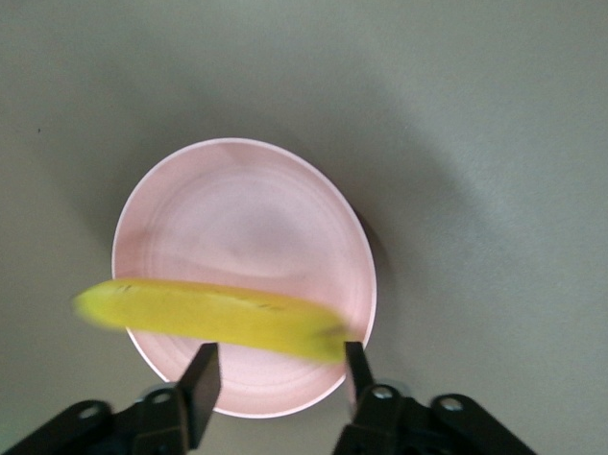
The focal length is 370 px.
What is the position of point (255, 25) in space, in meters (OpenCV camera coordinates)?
(-0.034, -0.140, 0.257)

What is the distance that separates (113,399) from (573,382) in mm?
357

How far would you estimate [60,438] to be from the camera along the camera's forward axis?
9.7cm

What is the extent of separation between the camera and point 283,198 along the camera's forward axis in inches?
10.05

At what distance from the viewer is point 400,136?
24.0 cm

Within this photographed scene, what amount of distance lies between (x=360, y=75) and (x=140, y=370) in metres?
0.294

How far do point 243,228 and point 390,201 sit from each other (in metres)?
0.104

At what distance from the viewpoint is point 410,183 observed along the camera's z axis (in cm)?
24.1

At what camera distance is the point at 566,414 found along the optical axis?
23.2cm

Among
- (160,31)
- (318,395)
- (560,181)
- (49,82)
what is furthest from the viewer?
(49,82)

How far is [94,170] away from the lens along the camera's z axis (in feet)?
1.005

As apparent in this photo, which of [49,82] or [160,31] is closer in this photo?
[160,31]

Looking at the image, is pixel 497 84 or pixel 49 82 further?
pixel 49 82

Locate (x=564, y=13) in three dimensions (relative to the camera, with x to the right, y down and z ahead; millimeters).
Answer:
(148, -121, 209)

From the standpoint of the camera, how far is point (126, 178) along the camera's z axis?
0.299 meters

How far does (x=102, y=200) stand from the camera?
308 mm

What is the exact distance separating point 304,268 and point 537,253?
0.484 feet

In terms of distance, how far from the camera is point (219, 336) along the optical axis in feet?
0.753

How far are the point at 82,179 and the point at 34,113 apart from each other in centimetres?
7.3

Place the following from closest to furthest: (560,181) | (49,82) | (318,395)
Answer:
(560,181), (318,395), (49,82)

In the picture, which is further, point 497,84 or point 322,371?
point 322,371

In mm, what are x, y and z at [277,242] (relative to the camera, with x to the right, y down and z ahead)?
(-19, 10, 261)

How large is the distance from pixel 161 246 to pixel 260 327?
0.113m
